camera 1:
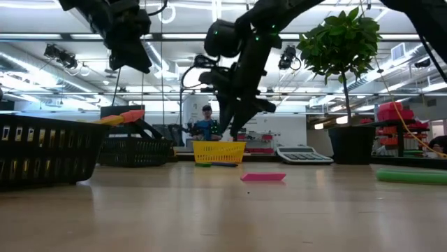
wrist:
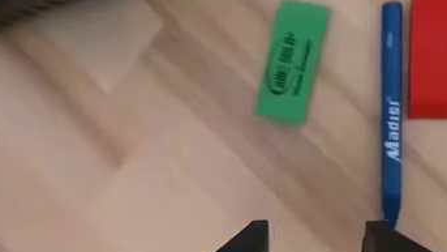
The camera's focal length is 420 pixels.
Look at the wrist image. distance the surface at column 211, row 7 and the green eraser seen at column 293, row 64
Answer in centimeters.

Straight line: 4.6cm.

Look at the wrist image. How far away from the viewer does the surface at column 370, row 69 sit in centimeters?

16.6cm from the camera.

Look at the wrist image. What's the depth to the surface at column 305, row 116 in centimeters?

I'd estimate 17.0cm.

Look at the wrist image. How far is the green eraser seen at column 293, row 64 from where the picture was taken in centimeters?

Its depth is about 17.1cm.

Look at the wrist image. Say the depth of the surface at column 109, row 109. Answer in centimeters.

It's about 20.2cm away.

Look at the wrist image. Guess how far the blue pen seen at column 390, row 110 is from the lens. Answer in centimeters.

Estimated at 15.7cm.

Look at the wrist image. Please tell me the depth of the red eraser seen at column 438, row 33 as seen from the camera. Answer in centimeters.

Approximately 15.4cm.

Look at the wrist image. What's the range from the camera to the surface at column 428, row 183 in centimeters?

Estimated at 15.7cm.

